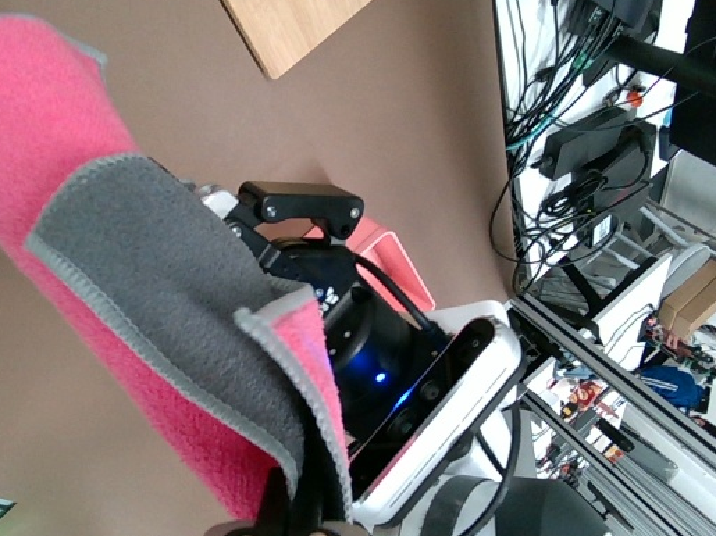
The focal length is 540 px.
I need to know which of point (230, 395) and point (323, 178) is farther from the camera. Reply in plain English. That would be point (323, 178).
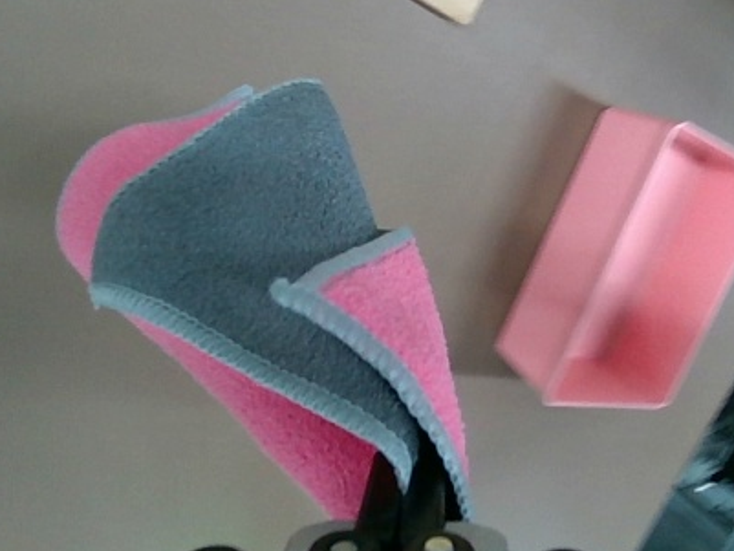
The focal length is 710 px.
I need to know which of point (621, 464) and point (90, 158) is farther from the camera. Reply in plain English. That would be point (621, 464).
